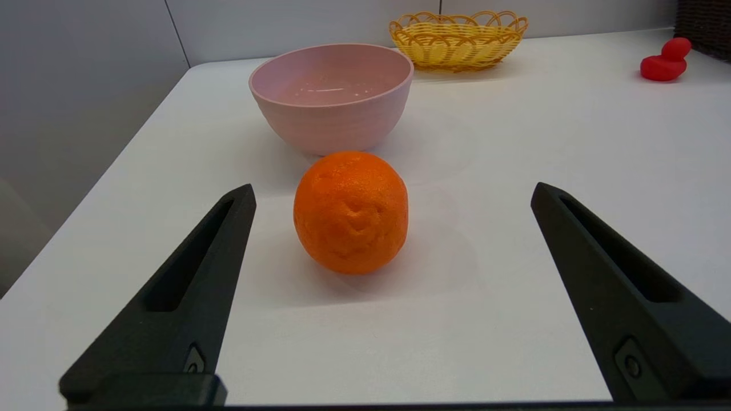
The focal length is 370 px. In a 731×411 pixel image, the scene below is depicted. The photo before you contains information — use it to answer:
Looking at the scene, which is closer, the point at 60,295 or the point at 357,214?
the point at 357,214

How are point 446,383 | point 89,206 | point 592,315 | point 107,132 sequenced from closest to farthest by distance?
point 592,315 → point 446,383 → point 89,206 → point 107,132

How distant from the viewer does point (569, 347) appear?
0.671 ft

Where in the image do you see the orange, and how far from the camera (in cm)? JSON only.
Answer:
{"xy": [350, 212], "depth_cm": 20.8}

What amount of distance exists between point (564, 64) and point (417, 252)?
0.409 m

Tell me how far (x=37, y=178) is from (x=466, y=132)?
814mm

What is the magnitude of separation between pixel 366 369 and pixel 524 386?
0.084 meters

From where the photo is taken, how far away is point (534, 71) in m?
0.492

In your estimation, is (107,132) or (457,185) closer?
(457,185)

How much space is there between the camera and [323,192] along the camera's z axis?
8.36 inches

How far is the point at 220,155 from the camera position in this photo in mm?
379

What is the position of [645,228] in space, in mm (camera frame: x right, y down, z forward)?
(202, 13, 268)

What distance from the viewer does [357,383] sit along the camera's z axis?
0.197 m

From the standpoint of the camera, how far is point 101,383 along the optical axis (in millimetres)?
59

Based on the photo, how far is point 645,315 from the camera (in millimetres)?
72

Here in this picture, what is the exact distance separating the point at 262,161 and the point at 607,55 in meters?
0.504

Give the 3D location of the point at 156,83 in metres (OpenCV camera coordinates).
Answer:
(-0.357, -0.211, 0.608)

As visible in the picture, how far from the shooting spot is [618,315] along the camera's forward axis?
8.0 cm
